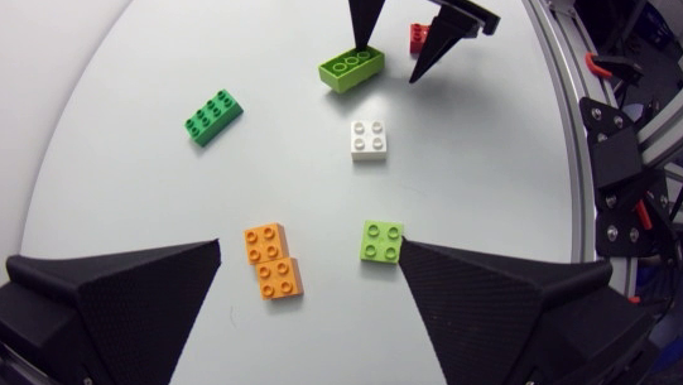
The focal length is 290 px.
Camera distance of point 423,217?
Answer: Around 24.1 cm
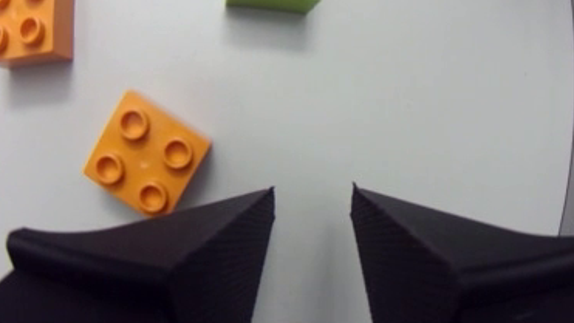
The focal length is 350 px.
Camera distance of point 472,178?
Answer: Around 15.2 cm
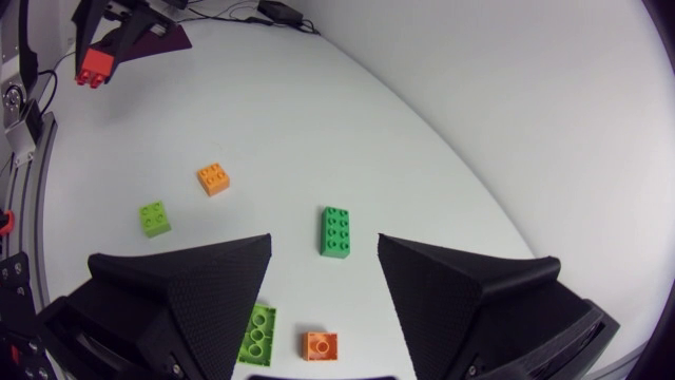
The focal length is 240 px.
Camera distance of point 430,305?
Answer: Around 6.8 cm
